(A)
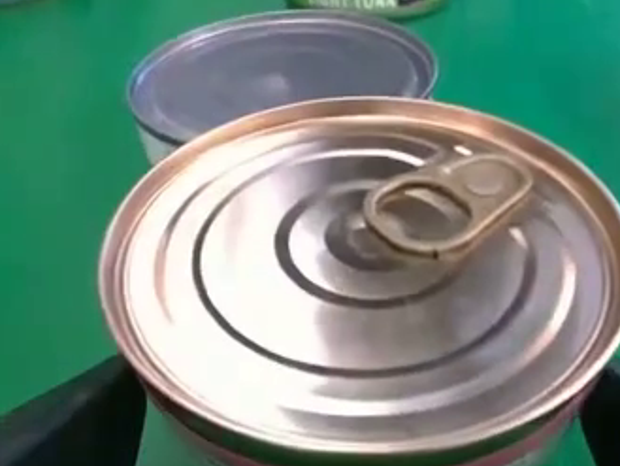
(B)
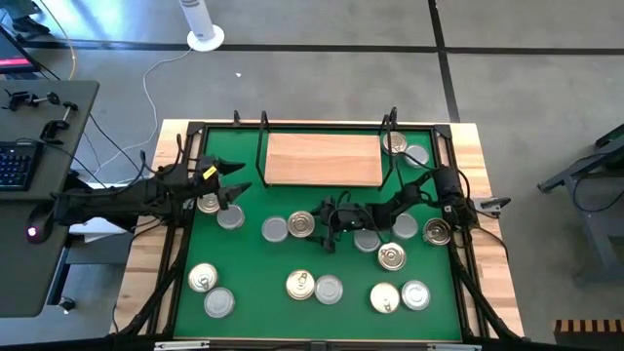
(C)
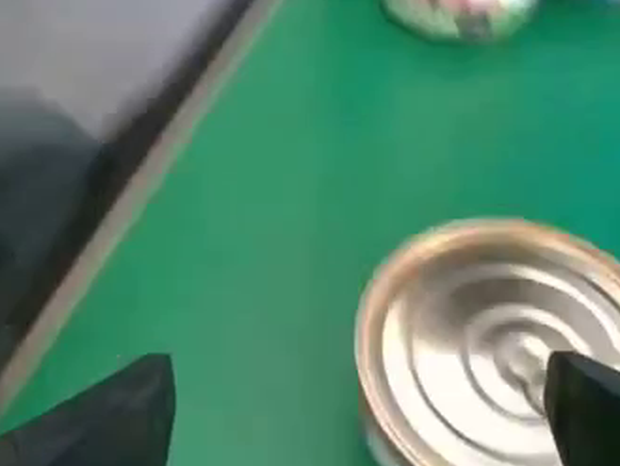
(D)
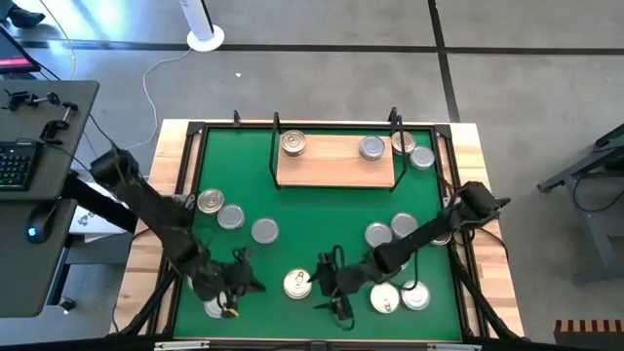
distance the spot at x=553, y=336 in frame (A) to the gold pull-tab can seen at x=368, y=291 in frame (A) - 26 mm
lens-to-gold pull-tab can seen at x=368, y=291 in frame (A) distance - 89 mm
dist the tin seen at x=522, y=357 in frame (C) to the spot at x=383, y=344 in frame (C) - 35 mm
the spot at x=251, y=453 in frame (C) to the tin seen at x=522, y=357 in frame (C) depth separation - 27 mm
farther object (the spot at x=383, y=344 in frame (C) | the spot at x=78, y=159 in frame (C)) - the spot at x=78, y=159 in frame (C)
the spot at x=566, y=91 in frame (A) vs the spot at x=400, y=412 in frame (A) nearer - the spot at x=400, y=412 in frame (A)
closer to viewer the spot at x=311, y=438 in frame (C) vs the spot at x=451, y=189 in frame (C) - the spot at x=311, y=438 in frame (C)
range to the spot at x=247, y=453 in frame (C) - 179 mm
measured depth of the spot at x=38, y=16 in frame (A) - 318 mm
